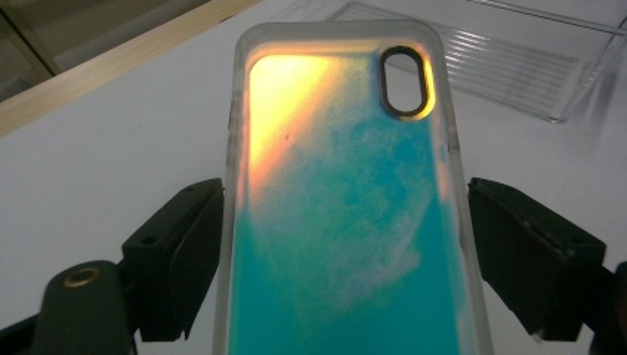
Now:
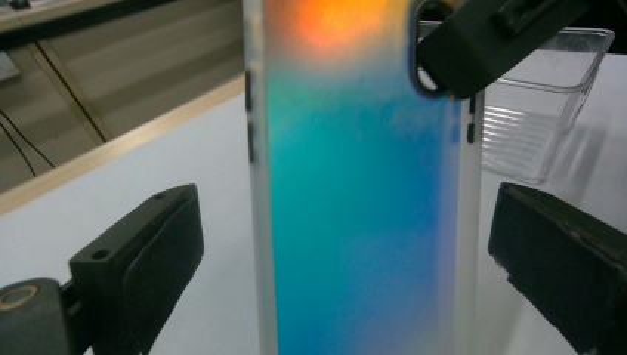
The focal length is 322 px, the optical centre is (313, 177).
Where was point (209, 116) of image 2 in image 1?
[208, 37]
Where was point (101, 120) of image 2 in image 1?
[32, 33]
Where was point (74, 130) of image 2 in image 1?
[1, 44]
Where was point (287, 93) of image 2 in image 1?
moved
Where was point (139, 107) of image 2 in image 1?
[80, 20]
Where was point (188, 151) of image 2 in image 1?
[194, 77]
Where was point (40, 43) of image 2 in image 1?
out of view
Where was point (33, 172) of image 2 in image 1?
out of view
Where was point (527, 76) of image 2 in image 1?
[558, 12]
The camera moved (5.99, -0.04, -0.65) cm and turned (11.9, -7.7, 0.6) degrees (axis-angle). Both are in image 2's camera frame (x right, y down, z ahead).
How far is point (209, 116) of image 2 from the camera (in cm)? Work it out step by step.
In image 1: (208, 37)
Lens distortion: small
Corrected for the turn = (208, 37) rotated by (-11.9, 7.7, -0.6) degrees = (258, 115)
Shift in x = 258 − 209 = 49 px
Pixels from centre = 258 − 313 = -55 px
Depth = (focal length × move right − pixels from centre × move ahead) / shift = (322 × 5.99 − (-55) × (-0.65)) / 49 = (1928.78 − 35.75) / 49 = 1893.03 / 49 = 38.6 cm
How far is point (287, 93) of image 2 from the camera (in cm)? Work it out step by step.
In image 1: it moved, so can't triangulate
Estimated depth ≈ 8.4 cm
